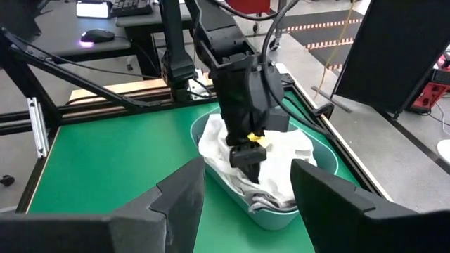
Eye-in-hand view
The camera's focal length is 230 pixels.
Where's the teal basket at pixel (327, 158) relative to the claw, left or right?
Right.

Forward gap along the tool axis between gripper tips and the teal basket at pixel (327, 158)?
28.6 centimetres.

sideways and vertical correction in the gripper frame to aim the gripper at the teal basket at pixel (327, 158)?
Right 17.7 centimetres and down 14.9 centimetres.

